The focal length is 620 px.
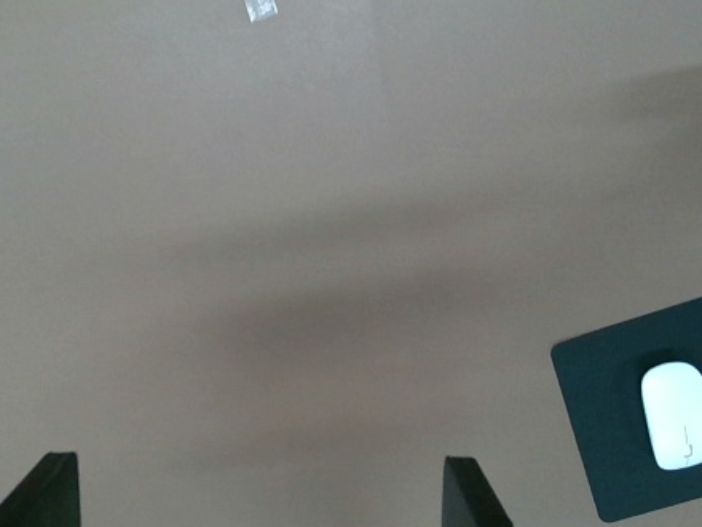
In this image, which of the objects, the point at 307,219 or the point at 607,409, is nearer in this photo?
the point at 307,219

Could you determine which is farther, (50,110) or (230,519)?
(230,519)

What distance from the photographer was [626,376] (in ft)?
2.006

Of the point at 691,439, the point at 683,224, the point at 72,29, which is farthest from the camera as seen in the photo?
the point at 691,439

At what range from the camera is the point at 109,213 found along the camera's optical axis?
55.5 cm

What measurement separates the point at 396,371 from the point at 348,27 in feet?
1.047

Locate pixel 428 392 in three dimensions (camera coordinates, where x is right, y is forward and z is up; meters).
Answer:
(0.074, 0.613, -0.124)

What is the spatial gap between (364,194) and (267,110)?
11.4cm

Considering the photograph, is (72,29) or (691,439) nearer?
(72,29)

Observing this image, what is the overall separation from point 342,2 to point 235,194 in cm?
19.0

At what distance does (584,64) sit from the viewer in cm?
53.3

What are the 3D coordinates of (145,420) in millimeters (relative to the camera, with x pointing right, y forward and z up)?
(-207, 615, -158)

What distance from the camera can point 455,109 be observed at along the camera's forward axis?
0.540 meters

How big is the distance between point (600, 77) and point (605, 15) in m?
0.051

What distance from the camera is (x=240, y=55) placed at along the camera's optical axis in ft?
1.710

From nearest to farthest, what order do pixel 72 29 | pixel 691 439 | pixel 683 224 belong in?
pixel 72 29, pixel 683 224, pixel 691 439

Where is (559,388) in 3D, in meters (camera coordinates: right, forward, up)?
(0.199, 0.616, -0.120)

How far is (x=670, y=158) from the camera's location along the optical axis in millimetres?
557

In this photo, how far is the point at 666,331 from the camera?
60.0 centimetres

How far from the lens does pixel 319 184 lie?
55.4cm

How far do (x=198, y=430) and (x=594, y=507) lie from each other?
16.01 inches

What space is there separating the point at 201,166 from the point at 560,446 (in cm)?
44.0

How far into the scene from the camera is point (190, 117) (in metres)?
0.534
